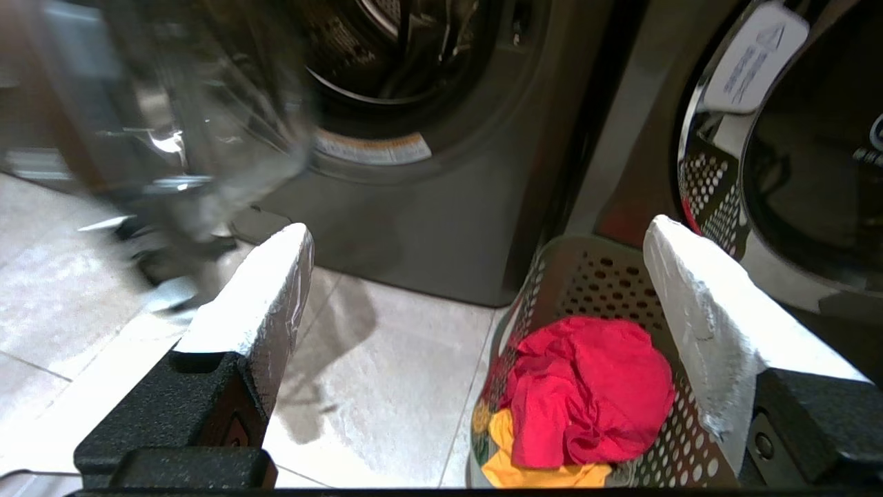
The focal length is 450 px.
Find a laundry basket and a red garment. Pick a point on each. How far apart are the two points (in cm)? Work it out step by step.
Laundry basket: pixel (587, 278), depth ≈ 70.2 cm
Red garment: pixel (590, 388), depth ≈ 65.0 cm
Difference in the image plane ≈ 15.7 cm
Depth difference = 70.2 - 65.0 = 5.2 cm
Straight-line distance = sqrt(difference in the image plane^2 + depth difference^2) = sqrt(15.7^2 + 5.2^2) = 16.5 cm
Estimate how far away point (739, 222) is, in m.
0.549
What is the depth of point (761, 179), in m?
0.512
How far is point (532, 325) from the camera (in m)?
0.776
